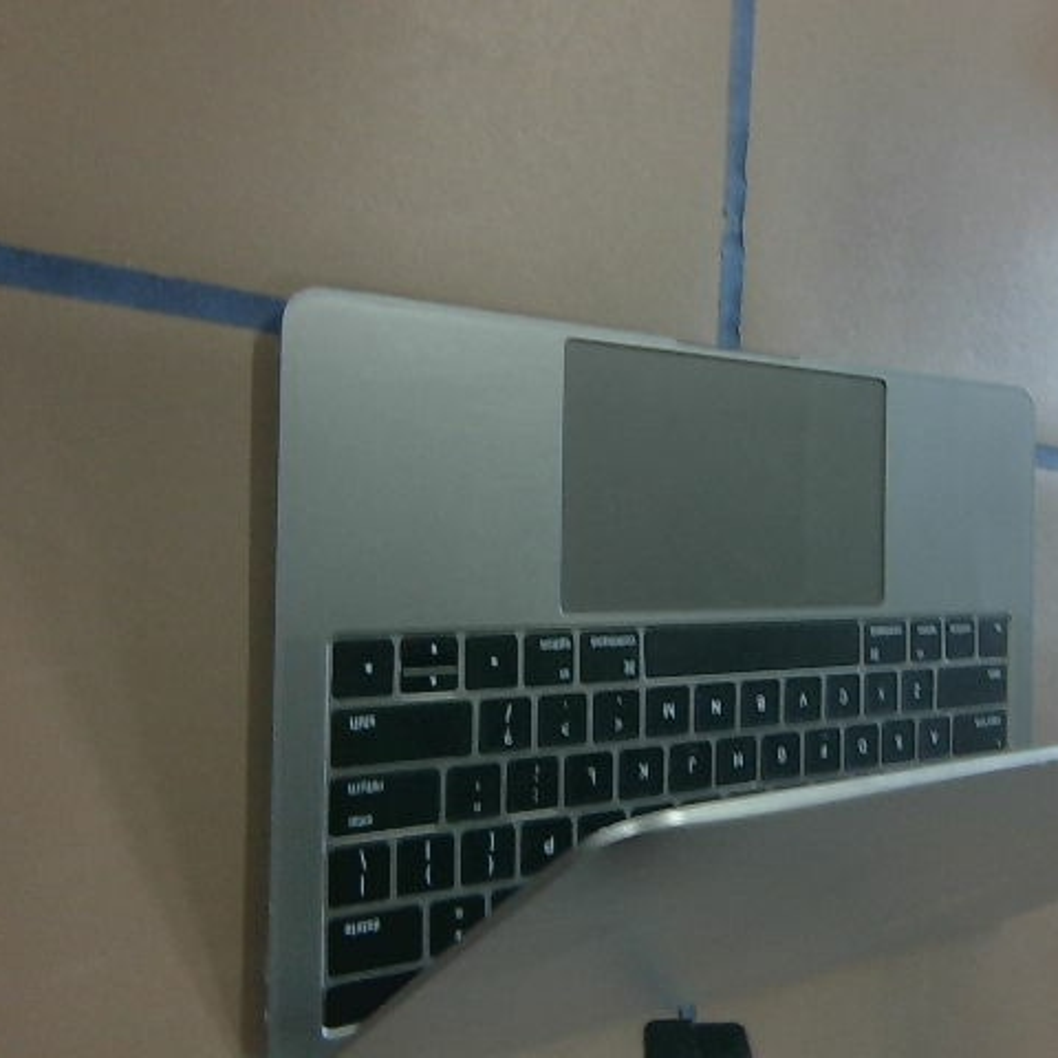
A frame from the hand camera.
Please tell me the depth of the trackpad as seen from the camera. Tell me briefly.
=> The depth of the trackpad is 34.8 centimeters.
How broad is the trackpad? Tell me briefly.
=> For the trackpad, the width is 8.5 centimeters.
